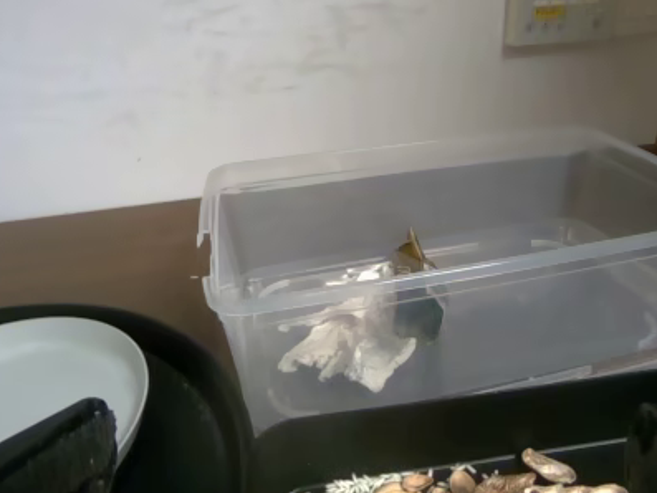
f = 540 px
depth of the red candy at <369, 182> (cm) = Not in view
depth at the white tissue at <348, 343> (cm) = 29.6
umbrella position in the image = Not in frame
